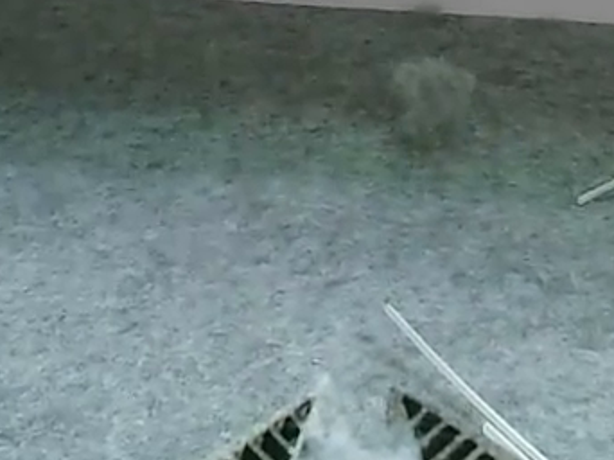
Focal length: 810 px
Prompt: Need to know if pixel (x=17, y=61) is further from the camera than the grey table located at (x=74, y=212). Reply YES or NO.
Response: YES

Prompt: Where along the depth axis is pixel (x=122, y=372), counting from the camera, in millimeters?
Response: 263 millimeters

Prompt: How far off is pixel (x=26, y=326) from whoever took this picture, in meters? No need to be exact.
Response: 0.28 meters

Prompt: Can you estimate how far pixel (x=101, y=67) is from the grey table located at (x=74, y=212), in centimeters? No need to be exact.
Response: 11 centimeters

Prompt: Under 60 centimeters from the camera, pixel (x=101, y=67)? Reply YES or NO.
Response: YES

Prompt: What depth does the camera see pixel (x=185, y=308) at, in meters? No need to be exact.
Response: 0.28 meters

